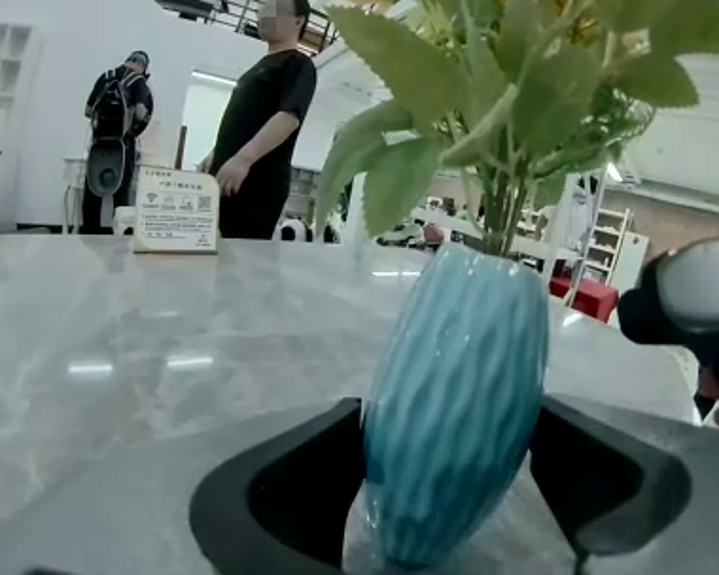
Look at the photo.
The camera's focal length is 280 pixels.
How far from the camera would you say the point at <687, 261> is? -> The camera is 45 mm from the point at <687, 261>.
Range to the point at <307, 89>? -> Around 936 mm.
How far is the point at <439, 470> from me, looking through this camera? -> It's roughly 64 mm from the lens.
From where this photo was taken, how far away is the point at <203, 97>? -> About 3749 mm from the camera.
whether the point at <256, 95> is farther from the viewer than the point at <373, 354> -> Yes
